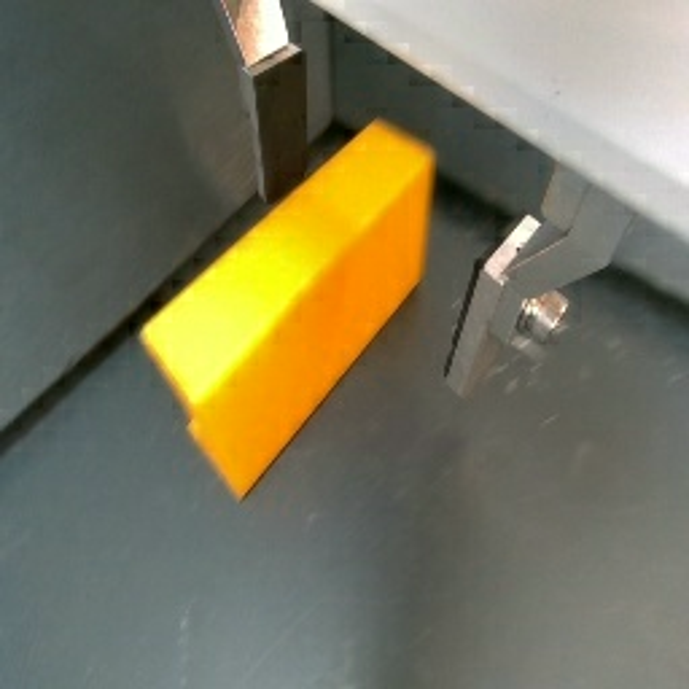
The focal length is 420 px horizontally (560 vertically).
### What's the z-distance of the surface at (278, 127) from the camera?
1) 1.6 inches
2) 2.9 inches
3) 0.9 inches
4) 5.1 inches
4) 5.1 inches

### How far is the surface at (542, 413) away from the surface at (270, 461)?
1) 3.8 inches
2) 7.1 inches
1) 3.8 inches

### The surface at (181, 577) and the surface at (146, 195): which one is nearer to the camera?
1) the surface at (181, 577)
2) the surface at (146, 195)
1) the surface at (181, 577)

### Let me check the distance from the surface at (278, 127) to the surface at (146, 195).
1) 0.8 inches
2) 1.6 inches
3) 3.2 inches
4) 6.6 inches
3) 3.2 inches

### In this picture, how far from the camera is the surface at (251, 396)?
1) 4.8 inches
2) 2.5 inches
1) 4.8 inches

